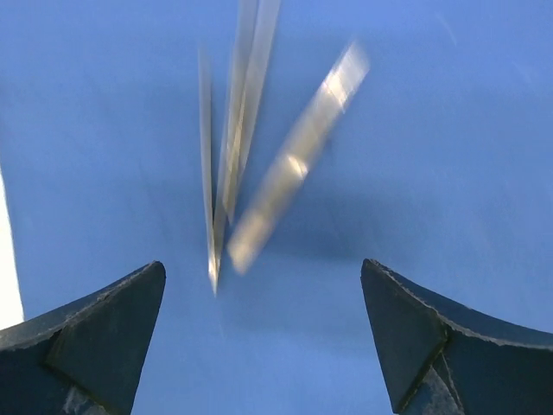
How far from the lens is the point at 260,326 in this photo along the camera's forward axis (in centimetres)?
20.7

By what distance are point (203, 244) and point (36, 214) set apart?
11.3 centimetres

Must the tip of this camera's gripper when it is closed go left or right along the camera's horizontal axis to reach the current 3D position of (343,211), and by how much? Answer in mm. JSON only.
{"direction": "right", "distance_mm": 41}

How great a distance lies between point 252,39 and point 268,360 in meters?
0.18

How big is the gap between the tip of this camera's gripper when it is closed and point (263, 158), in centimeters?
6.2

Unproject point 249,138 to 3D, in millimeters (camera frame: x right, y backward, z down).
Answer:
(-18, -181, -38)

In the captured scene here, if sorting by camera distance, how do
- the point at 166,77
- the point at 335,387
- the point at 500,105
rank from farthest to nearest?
the point at 335,387, the point at 166,77, the point at 500,105

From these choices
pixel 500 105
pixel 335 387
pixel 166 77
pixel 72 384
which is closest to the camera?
pixel 72 384

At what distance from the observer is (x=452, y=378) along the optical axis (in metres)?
0.07

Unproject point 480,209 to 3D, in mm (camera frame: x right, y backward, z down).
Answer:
(102, -171, 0)

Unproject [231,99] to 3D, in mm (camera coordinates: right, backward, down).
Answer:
(-27, -177, -58)

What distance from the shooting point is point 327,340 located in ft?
0.66

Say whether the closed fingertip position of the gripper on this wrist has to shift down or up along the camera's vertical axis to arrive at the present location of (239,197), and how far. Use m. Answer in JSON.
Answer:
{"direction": "up", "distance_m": 0.032}

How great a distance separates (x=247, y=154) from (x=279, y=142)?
0.02m

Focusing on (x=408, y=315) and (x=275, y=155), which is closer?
(x=408, y=315)

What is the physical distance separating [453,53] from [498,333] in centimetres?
13.7

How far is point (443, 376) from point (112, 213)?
0.635 feet

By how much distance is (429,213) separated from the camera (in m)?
0.18

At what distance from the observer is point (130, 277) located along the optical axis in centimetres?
12.2

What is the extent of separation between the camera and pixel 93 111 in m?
0.19

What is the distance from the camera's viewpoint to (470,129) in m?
0.16

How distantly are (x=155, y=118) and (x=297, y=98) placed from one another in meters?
0.08

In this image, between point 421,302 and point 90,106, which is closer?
point 421,302

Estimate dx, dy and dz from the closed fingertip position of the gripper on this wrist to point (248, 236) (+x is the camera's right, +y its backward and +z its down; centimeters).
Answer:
(-1.1, -4.6, -0.9)

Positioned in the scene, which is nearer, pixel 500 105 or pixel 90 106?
pixel 500 105

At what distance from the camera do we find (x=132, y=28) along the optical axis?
17.7 cm

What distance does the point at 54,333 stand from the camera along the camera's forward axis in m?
0.07
